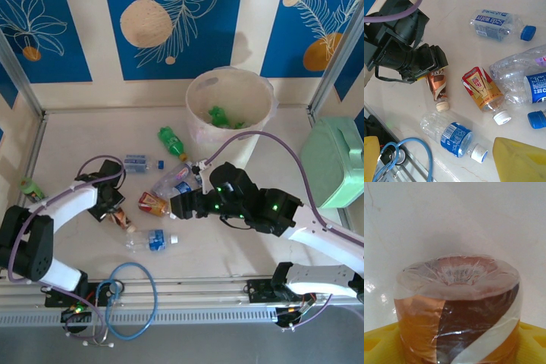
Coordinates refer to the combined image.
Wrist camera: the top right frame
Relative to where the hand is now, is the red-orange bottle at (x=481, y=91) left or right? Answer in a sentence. Relative to the gripper, the red-orange bottle at (x=481, y=91) is on the right.
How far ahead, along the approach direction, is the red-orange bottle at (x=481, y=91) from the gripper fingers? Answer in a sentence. The gripper's remaining advance to be level with the red-orange bottle at (x=481, y=91) is 21.0 centimeters.
